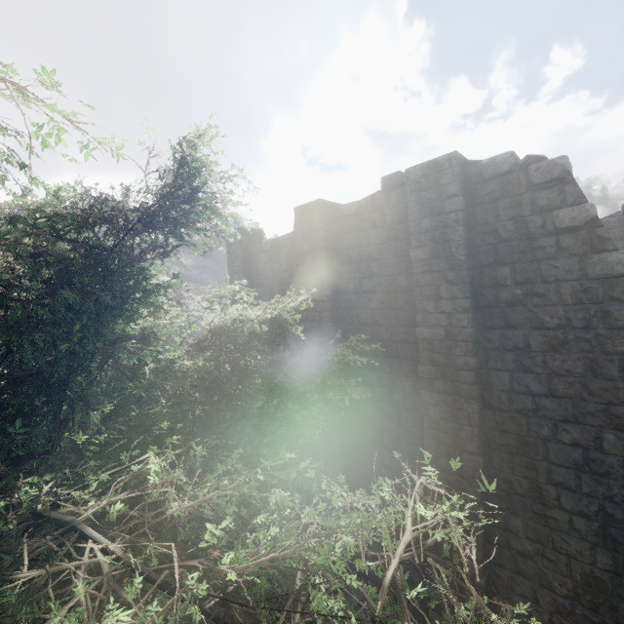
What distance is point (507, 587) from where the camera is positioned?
24.1 ft

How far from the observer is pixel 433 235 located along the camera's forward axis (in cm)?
752

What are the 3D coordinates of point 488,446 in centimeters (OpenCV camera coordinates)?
(420, 318, 740)

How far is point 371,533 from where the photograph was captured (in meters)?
1.76

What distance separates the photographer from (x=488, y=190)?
6.96 m

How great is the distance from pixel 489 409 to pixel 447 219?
4.54 metres

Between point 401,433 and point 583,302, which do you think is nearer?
point 583,302

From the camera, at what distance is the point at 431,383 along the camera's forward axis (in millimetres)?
7867

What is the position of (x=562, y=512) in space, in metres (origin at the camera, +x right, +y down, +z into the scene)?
(5.20, 4.17, 6.49)

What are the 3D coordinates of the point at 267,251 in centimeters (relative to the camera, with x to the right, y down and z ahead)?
(-184, -253, 1295)

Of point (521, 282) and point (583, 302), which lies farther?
point (521, 282)

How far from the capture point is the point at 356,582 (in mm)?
1511

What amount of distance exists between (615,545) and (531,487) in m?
1.44

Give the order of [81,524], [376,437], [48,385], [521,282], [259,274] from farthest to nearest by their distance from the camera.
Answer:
[259,274] > [376,437] > [521,282] > [48,385] > [81,524]

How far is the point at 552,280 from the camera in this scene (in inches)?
248

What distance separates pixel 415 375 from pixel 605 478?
4064 mm

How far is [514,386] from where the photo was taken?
273 inches

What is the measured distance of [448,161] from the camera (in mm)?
7133

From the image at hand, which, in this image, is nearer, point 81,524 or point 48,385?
point 81,524

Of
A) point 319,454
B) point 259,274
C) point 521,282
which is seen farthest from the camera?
point 259,274

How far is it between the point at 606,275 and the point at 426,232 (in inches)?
137

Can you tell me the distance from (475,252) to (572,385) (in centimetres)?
335

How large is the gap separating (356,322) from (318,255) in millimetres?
2513
